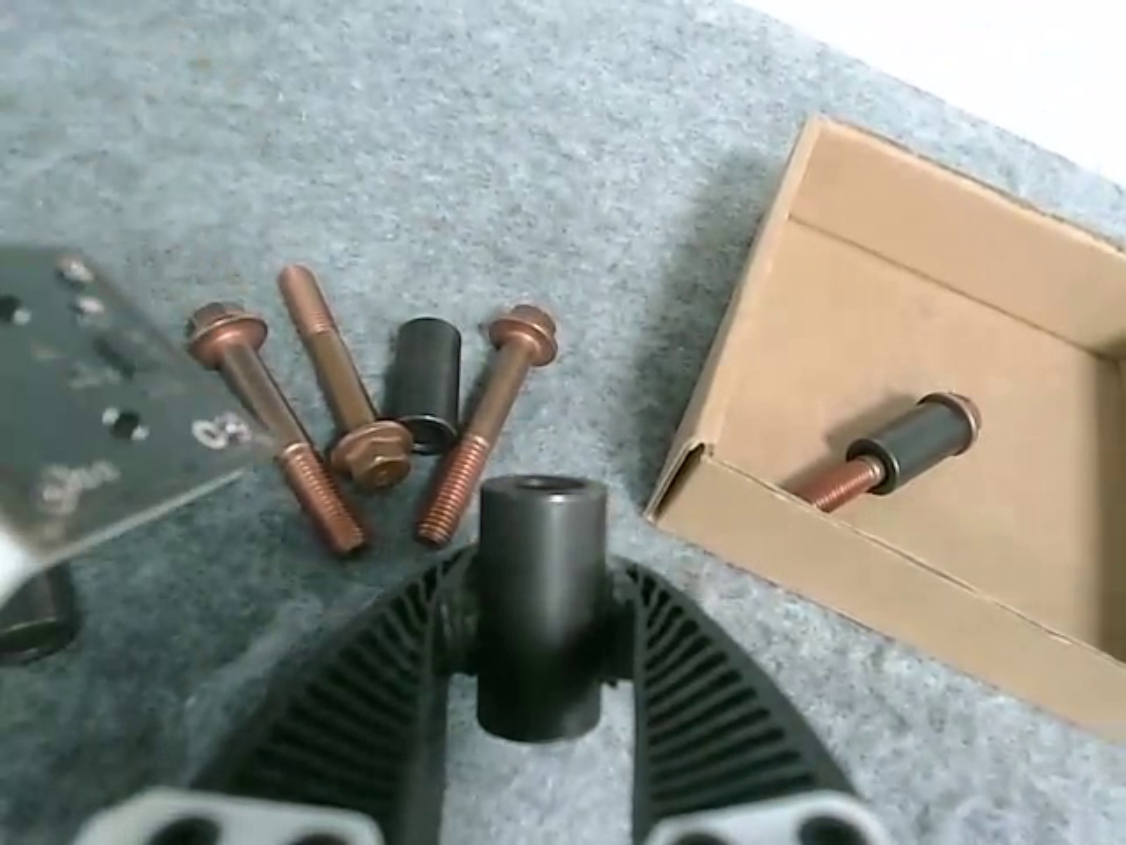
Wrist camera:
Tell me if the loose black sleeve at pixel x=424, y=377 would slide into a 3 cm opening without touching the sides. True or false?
True
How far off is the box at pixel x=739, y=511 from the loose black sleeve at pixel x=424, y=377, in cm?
Roughly 8.5 cm.
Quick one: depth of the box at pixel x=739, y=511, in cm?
Approximately 18.8 cm.
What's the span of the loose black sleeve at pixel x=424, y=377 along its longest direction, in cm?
I'd put the loose black sleeve at pixel x=424, y=377 at 3.7 cm.
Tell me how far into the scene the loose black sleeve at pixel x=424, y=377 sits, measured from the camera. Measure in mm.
Around 202 mm.
